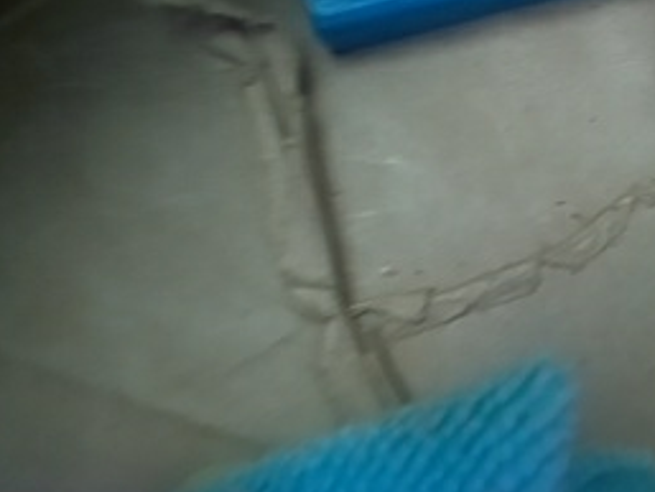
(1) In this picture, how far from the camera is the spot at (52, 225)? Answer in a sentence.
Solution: Its depth is about 129 mm.
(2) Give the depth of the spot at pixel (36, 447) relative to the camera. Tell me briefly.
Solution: Depth: 128 mm.
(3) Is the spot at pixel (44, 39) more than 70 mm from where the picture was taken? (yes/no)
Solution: Yes.
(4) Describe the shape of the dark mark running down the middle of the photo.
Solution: It is a long, thin, nearly straight line that slants slightly.
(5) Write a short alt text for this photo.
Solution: A blurry close-up of a greyish surface with crinkled seams, with blue objects at the top and bottom edges.
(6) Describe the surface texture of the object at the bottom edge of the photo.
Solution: It is covered in fine, closely spaced parallel ridges.
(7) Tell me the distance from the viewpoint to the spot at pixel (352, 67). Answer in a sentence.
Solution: Its depth is about 126 mm.
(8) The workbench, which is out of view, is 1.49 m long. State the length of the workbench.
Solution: 1.49 m
